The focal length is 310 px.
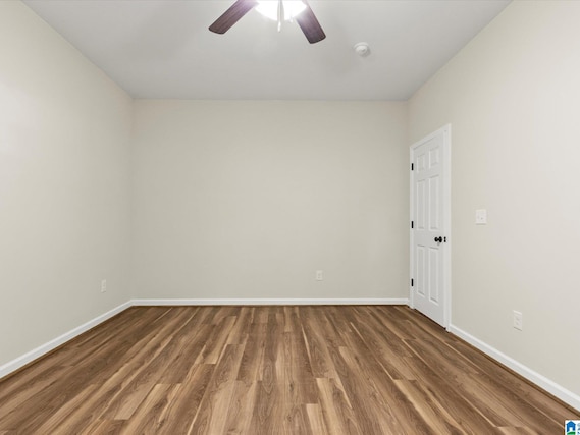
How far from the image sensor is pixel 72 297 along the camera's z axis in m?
2.80

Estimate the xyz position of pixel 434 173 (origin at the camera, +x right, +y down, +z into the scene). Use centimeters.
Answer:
(161, -49, 347)

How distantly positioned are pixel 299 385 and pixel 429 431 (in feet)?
2.51

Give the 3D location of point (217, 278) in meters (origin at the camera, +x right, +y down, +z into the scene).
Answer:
(-0.97, 0.82, 4.05)

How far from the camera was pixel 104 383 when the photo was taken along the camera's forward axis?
197 centimetres

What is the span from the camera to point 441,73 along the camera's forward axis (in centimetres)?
335

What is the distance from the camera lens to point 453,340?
9.46ft

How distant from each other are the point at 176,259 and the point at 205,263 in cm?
39

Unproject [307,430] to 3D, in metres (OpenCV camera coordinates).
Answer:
(0.09, 1.08, 1.55)

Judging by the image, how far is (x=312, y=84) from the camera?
364cm

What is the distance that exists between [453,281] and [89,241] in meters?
3.72

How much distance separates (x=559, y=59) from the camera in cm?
200

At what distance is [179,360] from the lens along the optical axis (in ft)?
7.69

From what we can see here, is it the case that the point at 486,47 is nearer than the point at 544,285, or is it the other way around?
the point at 544,285

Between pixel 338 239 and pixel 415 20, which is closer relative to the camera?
pixel 415 20

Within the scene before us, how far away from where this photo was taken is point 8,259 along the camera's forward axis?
2089 mm

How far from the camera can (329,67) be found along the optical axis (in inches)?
129

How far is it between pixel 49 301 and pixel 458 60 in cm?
433

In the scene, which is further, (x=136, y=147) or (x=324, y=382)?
(x=136, y=147)

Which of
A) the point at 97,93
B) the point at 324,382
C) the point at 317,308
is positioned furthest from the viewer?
the point at 317,308

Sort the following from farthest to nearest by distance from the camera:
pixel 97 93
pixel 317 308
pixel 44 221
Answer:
pixel 317 308 > pixel 97 93 > pixel 44 221

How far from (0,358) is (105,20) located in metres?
2.67

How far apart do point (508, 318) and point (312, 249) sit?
2.23 metres
